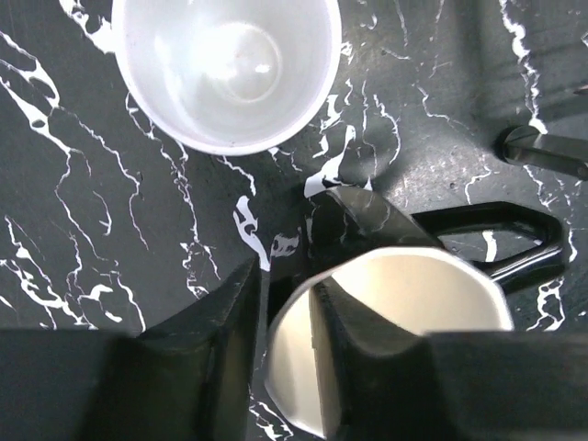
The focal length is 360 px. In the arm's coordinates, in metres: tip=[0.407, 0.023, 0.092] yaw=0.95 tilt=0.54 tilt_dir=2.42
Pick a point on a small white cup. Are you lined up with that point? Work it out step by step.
Small white cup: pixel (231, 75)
Where the gripper would land: (282, 268)
Gap right in the picture ≈ -0.024 m
Gap up in the picture ≈ 0.078 m
Picture right, in the arm's axes = (cos(yaw), sin(yaw)) = (cos(0.95), sin(0.95)) = (0.582, 0.813)
Picture up, in the arm's axes = (-sin(yaw), cos(yaw)) = (-0.813, 0.582)
Move = gap right · picture right + gap up · picture up = -0.024 · (0.582, 0.813) + 0.078 · (-0.813, 0.582) = (-0.077, 0.026) m
Target = tip + move = (0.407, 0.023) + (-0.077, 0.026) = (0.330, 0.049) m
Length of the move = √((-0.077)² + 0.026²) = 0.081 m
Lined up (within 0.02 m)? 0.081 ≥ 0.02, so no
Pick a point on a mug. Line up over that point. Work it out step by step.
Mug: pixel (401, 275)
Where the gripper would land: (282, 268)
Gap right in the picture ≈ 0.053 m
Gap up in the picture ≈ -0.007 m
Picture right, in the arm's axes = (cos(yaw), sin(yaw)) = (cos(0.95), sin(0.95)) = (0.582, 0.813)
Picture up, in the arm's axes = (-sin(yaw), cos(yaw)) = (-0.813, 0.582)
Move = gap right · picture right + gap up · picture up = 0.053 · (0.582, 0.813) + (-0.007) · (-0.813, 0.582) = (0.037, 0.039) m
Target = tip + move = (0.407, 0.023) + (0.037, 0.039) = (0.444, 0.062) m
Length of the move = √(0.037² + 0.039²) = 0.054 m
Lined up already (within 0.02 m)? 0.054 ≥ 0.02, so no
